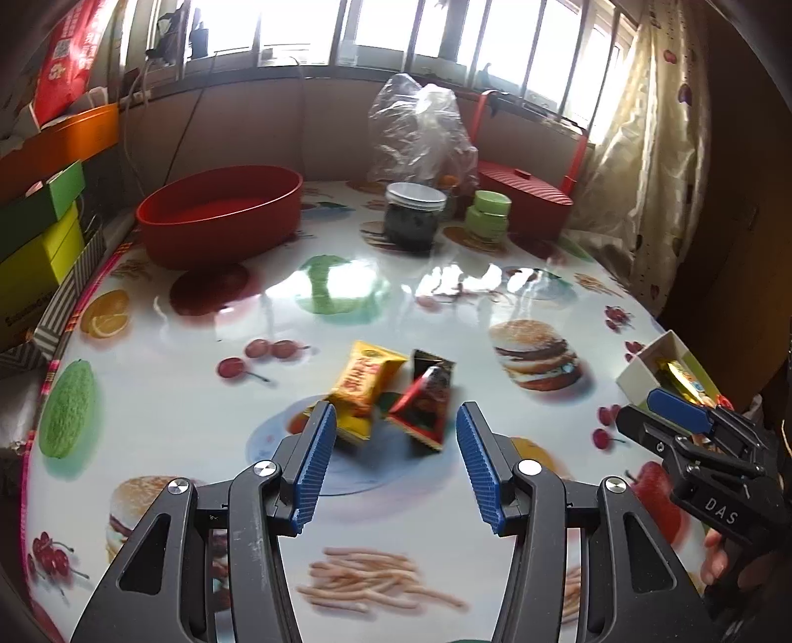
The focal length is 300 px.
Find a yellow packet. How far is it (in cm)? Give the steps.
Location: (364, 386)
Endpoints: (336, 379), (377, 399)
Span in the image = sqrt((377 - 336)^2 + (399 - 379)^2) = 46 px
True span ≈ 2.7 cm
Depth = focal length * true span / span in the image = 300 * 2.7 / 46 = 17.6 cm
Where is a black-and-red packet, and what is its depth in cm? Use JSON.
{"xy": [426, 403], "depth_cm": 18.2}
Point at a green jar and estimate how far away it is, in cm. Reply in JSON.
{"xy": [488, 213], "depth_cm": 37.3}
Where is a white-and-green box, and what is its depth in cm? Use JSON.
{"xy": [639, 376], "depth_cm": 21.4}
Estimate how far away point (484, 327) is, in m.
0.264
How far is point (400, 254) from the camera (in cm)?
33.1
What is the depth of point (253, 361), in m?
0.199
